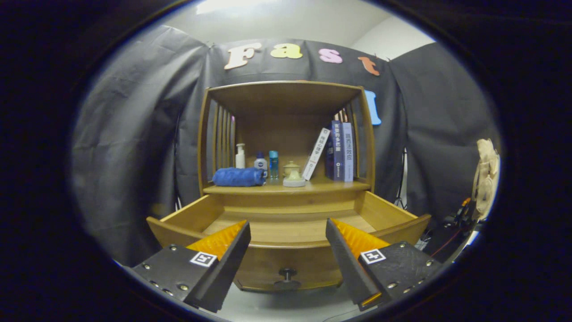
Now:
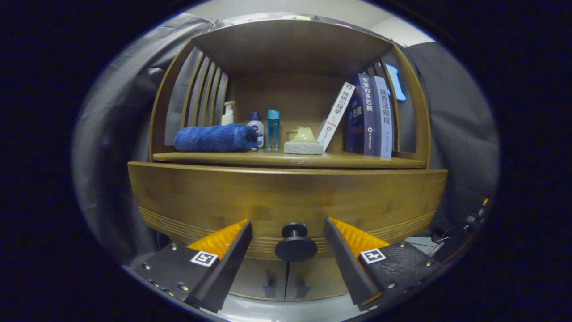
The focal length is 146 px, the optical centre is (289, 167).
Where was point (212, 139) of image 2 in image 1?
[241, 180]
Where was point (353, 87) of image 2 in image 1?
[328, 132]
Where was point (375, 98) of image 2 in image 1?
[342, 140]
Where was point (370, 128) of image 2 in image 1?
[338, 163]
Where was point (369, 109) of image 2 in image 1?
[337, 149]
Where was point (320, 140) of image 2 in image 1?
[305, 174]
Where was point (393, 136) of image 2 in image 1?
[354, 167]
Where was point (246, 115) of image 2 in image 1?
[253, 153]
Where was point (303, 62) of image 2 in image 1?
[292, 108]
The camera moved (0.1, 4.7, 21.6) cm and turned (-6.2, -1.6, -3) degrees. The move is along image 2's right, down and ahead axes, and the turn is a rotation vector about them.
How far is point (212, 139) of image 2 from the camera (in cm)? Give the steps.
In image 1: (241, 180)
Lens distortion: too large to triangulate
Depth ~ 24.1 cm
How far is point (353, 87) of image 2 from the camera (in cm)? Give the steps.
In image 1: (328, 132)
Lens distortion: too large to triangulate
Depth ~ 33.9 cm
